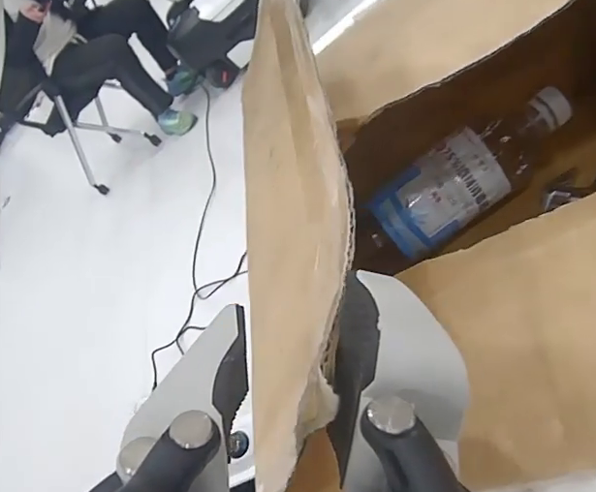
### Under 0.2 m from the camera, the surface at (581, 299)?
A) No
B) Yes
B)

### Out of the surface at (191, 102) and the surface at (72, 441), which is closer in?
A) the surface at (191, 102)
B) the surface at (72, 441)
B)

### Let me know the depth of the surface at (473, 10).
A) 1.07 m
B) 0.25 m
C) 0.52 m
B)

### Quick one: depth of the surface at (130, 220)?
A) 1.17 m
B) 4.46 m
C) 2.29 m
D) 0.60 m
C)

